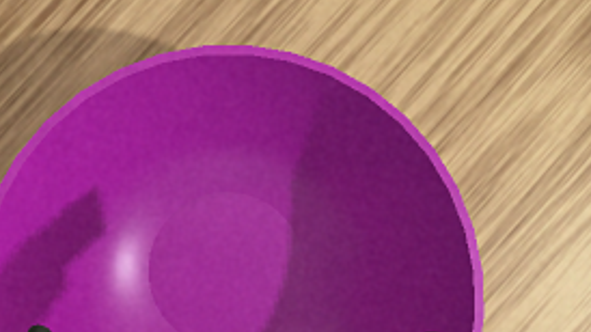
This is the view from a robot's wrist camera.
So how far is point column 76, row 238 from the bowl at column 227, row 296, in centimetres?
6.7 centimetres
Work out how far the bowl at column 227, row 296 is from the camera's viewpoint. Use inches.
10.4 inches
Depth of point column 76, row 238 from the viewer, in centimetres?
24.0 centimetres
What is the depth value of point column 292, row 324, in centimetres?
26.7 centimetres
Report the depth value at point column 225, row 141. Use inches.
10.0 inches
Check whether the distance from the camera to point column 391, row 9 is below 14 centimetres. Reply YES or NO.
NO
